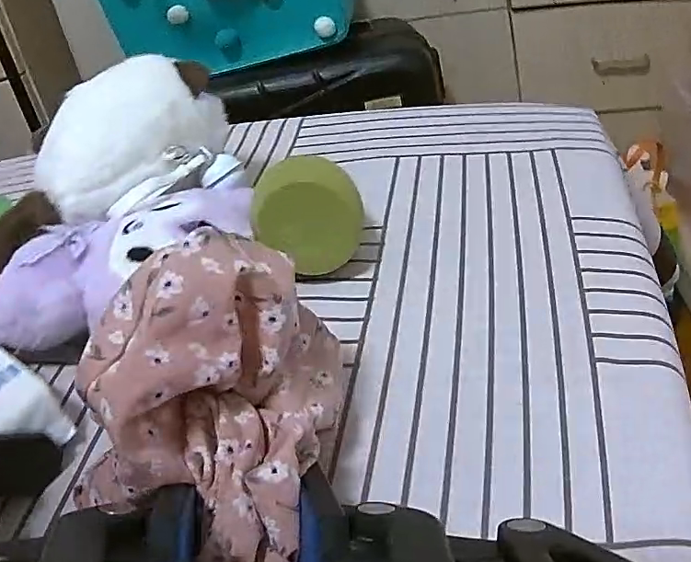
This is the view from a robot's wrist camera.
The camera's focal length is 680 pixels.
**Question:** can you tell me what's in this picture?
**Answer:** a gripper holds a bunched pink floral cloth over a bed with a striped sheet, with plush toys and a round green object nearby.

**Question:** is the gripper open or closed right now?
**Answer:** it's partly closed, with its jaws pinched around something.

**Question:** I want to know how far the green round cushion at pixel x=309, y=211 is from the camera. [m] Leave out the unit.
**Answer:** 0.224

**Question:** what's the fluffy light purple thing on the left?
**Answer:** it looks like a plush toy with a white face and a dark nose.

